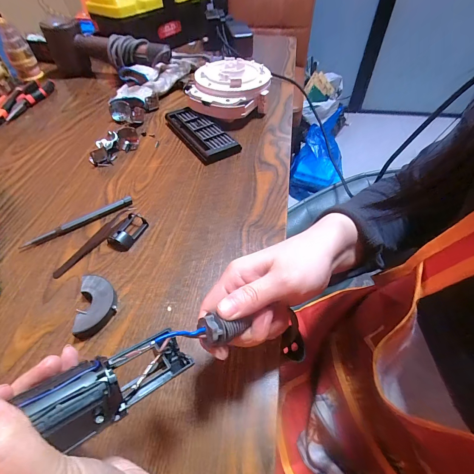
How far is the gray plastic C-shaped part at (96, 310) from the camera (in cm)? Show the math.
Opposite edges: (96, 275), (84, 340)
Physical size ≈ 6.5 cm
Size in the image = √((96 − 84)² + (340 − 275)²) = 66 px
Focal length ≈ 280 px
Depth = focal length × physical size ÷ size in the image = 280 × 6.5 ÷ 66 = 27.6 cm
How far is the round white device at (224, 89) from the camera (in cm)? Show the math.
Opposite edges: (185, 90), (269, 90)
Physical size ≈ 16.0 cm
Size in the image = 269 − 185 = 84 px
Depth = focal length × physical size ÷ size in the image = 280 × 16.0 ÷ 84 = 53.3 cm
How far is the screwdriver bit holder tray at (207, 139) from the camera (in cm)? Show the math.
Opposite edges: (177, 109), (225, 158)
Physical size ≈ 12.1 cm
Size in the image = √((225 − 177)² + (158 − 109)²) = 69 px
Depth = focal length × physical size ÷ size in the image = 280 × 12.1 ÷ 69 = 49.1 cm
